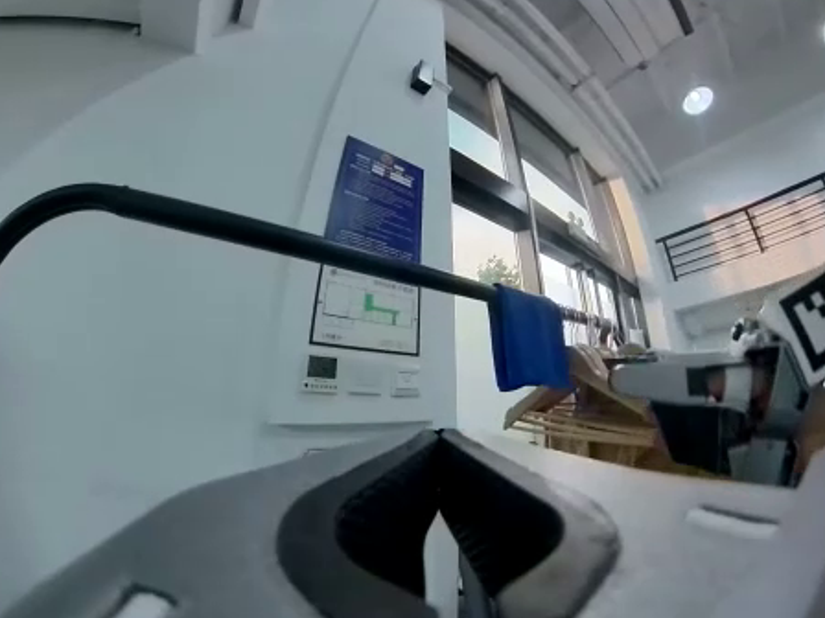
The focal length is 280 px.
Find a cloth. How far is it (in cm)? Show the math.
Pixel: (523, 320)
Edges: (522, 291), (534, 385)
Size in pixels = √((534 - 522)² + (385 - 291)²) = 95 px
Real size ≈ 12.9 cm
Depth = focal length · real size / size in pixels = 280 · 12.9 / 95 = 38.0 cm
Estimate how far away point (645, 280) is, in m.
3.634
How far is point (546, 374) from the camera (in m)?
0.369
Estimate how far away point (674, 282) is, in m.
3.904
